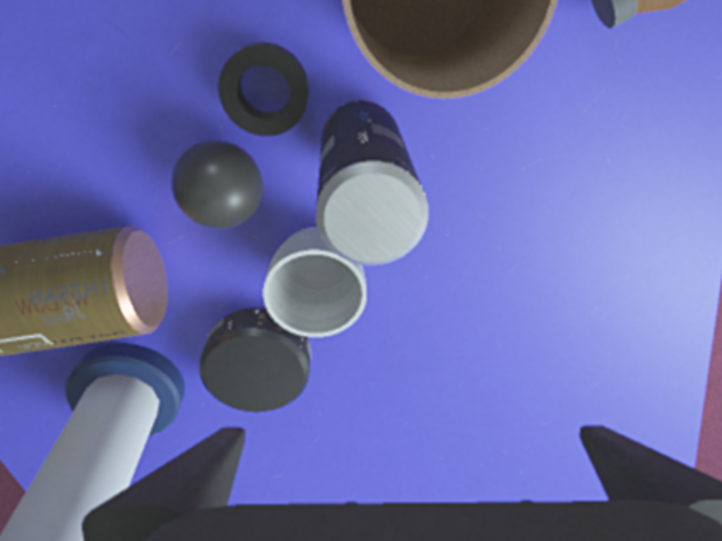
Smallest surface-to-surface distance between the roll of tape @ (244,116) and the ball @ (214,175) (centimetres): 1.0
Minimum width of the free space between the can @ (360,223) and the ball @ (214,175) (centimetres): 4.1
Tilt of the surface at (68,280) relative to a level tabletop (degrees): 37
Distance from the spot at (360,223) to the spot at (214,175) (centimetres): 11.7
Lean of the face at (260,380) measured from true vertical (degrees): 90
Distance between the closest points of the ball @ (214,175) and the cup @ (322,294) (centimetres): 2.9
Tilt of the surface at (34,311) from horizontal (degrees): 12
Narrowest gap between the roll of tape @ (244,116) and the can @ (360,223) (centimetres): 1.6
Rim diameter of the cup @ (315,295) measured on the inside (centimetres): 6.2
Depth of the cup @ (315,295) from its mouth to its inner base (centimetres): 5.5
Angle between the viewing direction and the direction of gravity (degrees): 30
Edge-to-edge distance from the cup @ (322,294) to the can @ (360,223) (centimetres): 3.3
